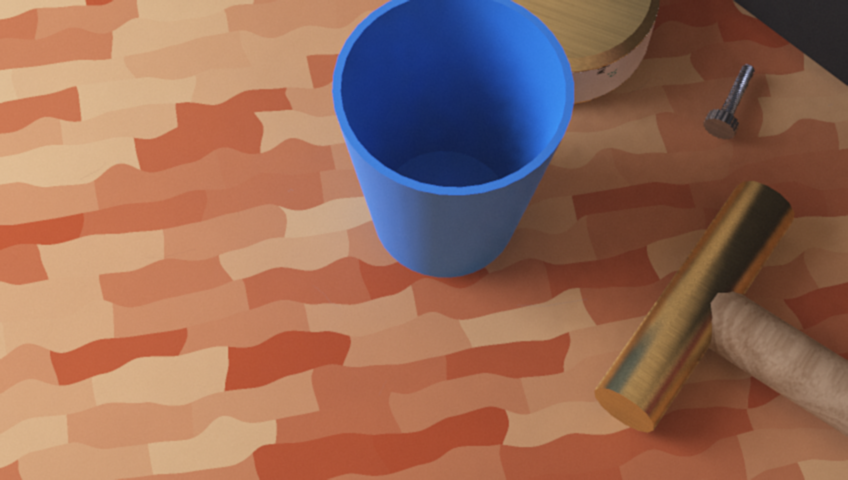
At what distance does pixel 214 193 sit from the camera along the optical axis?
57.9 cm

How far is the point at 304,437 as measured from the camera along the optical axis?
0.535m

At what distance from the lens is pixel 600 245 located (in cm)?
57.2

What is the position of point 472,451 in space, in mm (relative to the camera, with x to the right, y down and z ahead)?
(19, 82, 534)

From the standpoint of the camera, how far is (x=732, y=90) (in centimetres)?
59.4

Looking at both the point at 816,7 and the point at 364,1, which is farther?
the point at 364,1

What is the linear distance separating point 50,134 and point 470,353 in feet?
0.672

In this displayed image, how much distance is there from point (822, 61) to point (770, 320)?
13.4 cm

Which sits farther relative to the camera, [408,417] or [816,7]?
[816,7]

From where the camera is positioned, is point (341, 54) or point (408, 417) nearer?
point (341, 54)

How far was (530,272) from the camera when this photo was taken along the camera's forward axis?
566mm

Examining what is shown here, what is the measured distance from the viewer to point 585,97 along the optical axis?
1.945ft

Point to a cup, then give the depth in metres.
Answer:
(451, 124), 0.569 metres

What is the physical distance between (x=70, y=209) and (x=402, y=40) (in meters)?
0.164

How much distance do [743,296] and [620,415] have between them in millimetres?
68

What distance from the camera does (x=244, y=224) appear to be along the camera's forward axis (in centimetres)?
57.3

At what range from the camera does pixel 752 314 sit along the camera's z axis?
533mm

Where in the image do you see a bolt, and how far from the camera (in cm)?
[725, 116], 58.3 cm

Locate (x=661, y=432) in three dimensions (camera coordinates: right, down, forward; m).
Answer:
(0.093, 0.076, 0.538)
